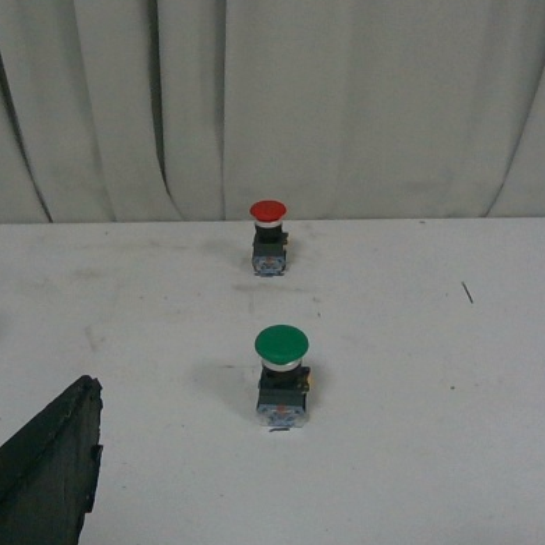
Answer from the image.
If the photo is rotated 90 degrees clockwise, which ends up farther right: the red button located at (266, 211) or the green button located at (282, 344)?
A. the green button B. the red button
B.
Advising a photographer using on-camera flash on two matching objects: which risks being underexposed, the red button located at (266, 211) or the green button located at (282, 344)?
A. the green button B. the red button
B.
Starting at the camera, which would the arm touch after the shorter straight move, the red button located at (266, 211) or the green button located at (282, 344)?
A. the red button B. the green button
B.
